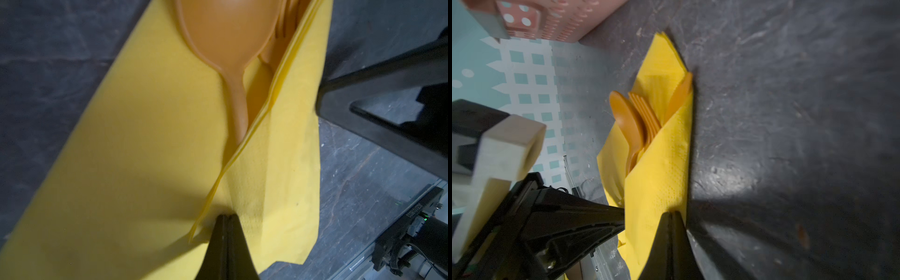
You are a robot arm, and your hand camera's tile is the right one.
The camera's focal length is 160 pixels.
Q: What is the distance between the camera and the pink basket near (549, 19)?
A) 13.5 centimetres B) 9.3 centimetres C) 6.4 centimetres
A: A
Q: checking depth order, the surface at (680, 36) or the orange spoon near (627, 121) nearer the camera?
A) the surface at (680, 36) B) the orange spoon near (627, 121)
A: A
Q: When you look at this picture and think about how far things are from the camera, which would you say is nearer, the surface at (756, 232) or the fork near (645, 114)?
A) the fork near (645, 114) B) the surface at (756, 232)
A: B
